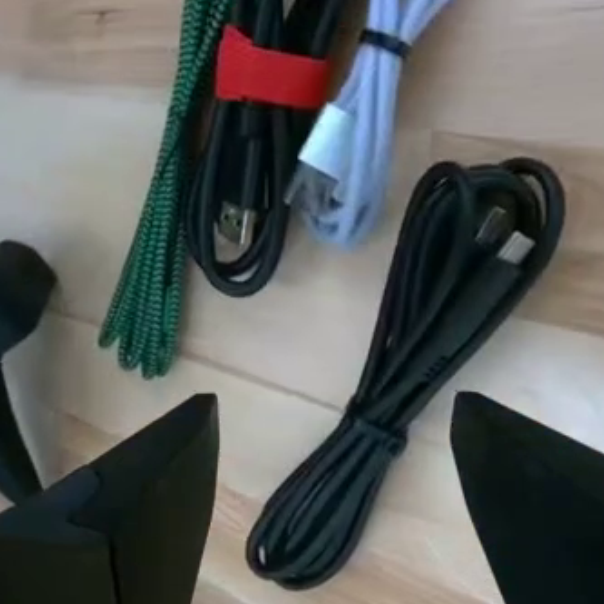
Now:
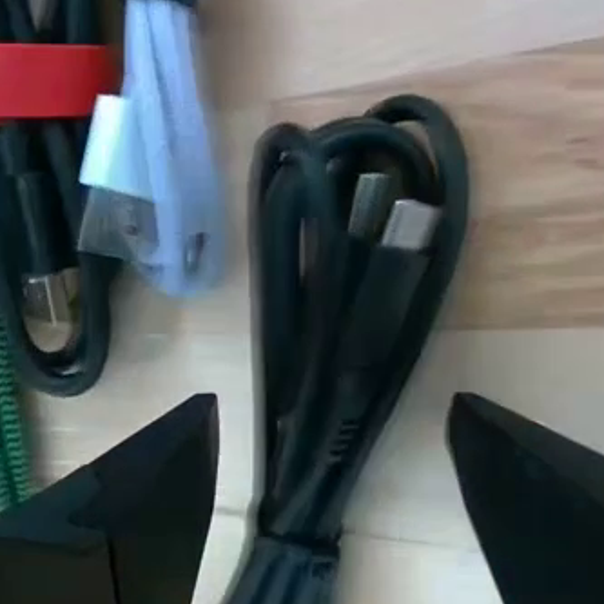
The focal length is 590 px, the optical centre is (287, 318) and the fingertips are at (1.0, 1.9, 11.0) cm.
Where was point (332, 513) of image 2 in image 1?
[411, 417]
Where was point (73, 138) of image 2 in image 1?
[290, 121]
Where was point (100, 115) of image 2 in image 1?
[324, 117]
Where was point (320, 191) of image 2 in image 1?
[468, 214]
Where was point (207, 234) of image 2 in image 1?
[368, 208]
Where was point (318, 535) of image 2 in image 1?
[395, 427]
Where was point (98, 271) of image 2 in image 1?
[283, 215]
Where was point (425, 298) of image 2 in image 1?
[512, 295]
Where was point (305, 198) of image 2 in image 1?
[456, 216]
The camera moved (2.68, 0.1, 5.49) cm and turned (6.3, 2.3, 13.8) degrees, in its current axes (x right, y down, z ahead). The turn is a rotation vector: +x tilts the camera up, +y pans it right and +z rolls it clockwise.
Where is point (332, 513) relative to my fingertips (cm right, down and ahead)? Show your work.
Same point in image 1: (411, 417)
Lens distortion: small
Without the rotation = (411, 417) rotated by (-6.3, -2.3, -13.8) degrees = (417, 453)
Disparity in x = 417 - 332 = 85 px
Pixels from centre = 417 - 287 = 130 px
Depth = (focal length * move right - pixels from centre * move ahead) / disparity = (590 * 2.68 - 130 * 5.49) / 85 = (1581.2 - 713.7) / 85 = 867.5 / 85 = 10.2 cm
Right of the camera = (x - centre x) * depth / focal length = (332 - 287) * 10.2 / 590 = 0.8 cm
Down from the camera = (y - centre y) * depth / focal length = (513 - 318) * 10.2 / 590 = 3.4 cm
Offset = (right, down, depth) - fingertips = (0.8, 3.4, 10.2) - (1.0, 1.9, 11.0) = (-0.2, 1.5, -0.8) cm
Between the fingers? maybe
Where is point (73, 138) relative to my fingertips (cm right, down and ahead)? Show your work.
Same point in image 1: (290, 121)
Lens distortion: small
Without the rotation = (290, 121) rotated by (-6.3, -2.3, -13.8) degrees = (229, 197)
Disparity in x = 229 - 73 = 156 px
Pixels from centre = 229 - 287 = -58 px
Depth = (focal length * move right - pixels from centre * move ahead) / disparity = (590 * 2.68 - (-58) * 5.49) / 156 = (1581.2 - (-318.42)) / 156 = 1899.62 / 156 = 12.2 cm
Right of the camera = (x - centre x) * depth / focal length = (73 - 287) * 12.2 / 590 = -4.4 cm
Down from the camera = (y - centre y) * depth / focal length = (138 - 318) * 12.2 / 590 = -3.7 cm
Offset = (right, down, depth) - fingertips = (-4.4, -3.7, 12.2) - (1.0, 1.9, 11.0) = (-5.4, -5.6, 1.2) cm
Between the fingers? no
